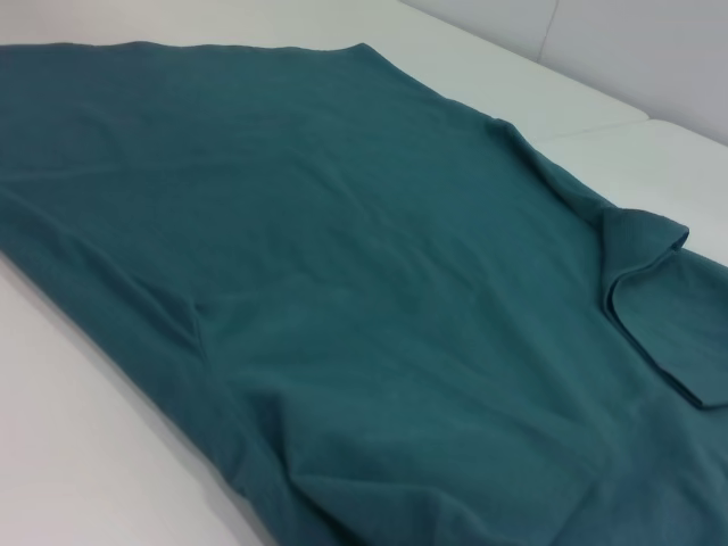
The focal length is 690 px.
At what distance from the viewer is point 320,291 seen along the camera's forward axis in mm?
392

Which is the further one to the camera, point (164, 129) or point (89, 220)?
point (164, 129)

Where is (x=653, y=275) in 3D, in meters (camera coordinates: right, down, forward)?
(0.206, -0.001, 0.487)

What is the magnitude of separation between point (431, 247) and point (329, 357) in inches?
5.90

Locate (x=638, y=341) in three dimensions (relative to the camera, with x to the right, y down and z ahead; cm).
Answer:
(16.7, 3.8, 41.5)

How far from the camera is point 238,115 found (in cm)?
57.7

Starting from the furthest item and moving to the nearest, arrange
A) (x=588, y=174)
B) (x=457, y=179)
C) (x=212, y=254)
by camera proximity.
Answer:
(x=588, y=174) → (x=457, y=179) → (x=212, y=254)

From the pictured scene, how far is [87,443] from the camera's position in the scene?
0.276 metres

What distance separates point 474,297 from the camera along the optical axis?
1.382 feet

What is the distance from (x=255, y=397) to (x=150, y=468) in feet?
0.168

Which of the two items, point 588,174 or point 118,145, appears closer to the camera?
point 118,145

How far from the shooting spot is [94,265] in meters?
0.368

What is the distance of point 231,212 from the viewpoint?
446 millimetres

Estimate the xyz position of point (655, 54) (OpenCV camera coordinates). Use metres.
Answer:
(0.375, -0.282, 0.880)

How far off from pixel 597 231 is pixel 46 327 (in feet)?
1.293

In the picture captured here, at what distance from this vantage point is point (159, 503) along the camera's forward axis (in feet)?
0.853

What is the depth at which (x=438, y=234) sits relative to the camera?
0.480m

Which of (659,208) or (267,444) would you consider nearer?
(267,444)

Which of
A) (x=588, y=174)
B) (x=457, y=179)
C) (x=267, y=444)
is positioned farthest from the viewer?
(x=588, y=174)

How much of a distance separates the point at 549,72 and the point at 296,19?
35.2 cm

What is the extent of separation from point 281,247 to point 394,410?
0.149m

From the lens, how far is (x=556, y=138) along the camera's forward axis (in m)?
0.735

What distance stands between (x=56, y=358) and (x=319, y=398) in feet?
0.388
